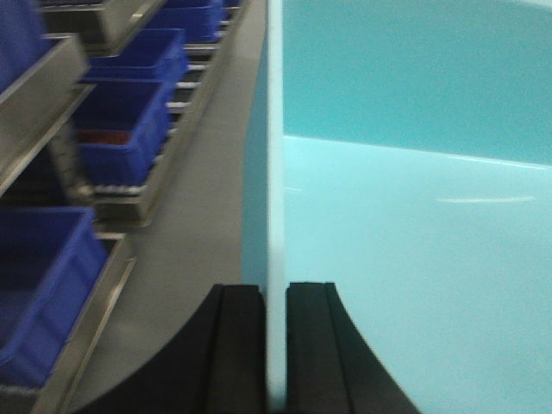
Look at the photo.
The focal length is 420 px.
farther one between the spot at pixel (310, 17) and the spot at pixel (353, 334): the spot at pixel (310, 17)
range to the spot at pixel (385, 211): 10 in
d(the spot at pixel (310, 17), the spot at pixel (348, 345)): 8 in
viewer distance to the spot at pixel (373, 26): 9 in
